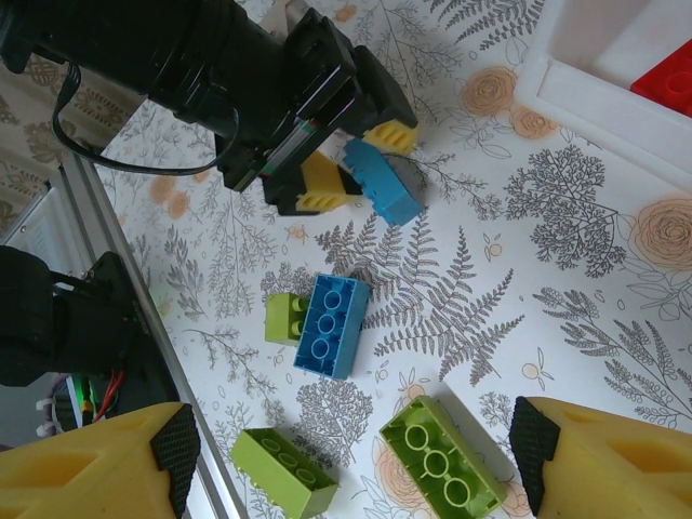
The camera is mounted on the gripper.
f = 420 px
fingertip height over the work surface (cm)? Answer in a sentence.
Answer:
The tips are 17 centimetres up.
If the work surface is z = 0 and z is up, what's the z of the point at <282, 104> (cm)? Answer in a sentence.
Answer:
It's 12 centimetres up.
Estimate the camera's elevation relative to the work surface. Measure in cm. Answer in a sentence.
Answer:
The camera is at 26 centimetres.
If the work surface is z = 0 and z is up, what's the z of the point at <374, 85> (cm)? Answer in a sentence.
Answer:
Its height is 9 centimetres.
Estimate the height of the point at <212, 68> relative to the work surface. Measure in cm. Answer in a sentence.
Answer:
It's 15 centimetres up.
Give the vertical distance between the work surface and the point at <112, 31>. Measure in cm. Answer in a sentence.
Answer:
It's 19 centimetres up.
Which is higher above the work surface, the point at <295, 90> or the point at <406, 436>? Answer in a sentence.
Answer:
It's the point at <295, 90>.
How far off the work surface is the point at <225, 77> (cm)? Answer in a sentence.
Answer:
It's 15 centimetres up.
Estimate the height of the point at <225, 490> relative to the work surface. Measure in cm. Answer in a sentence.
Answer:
Its height is 0 centimetres.
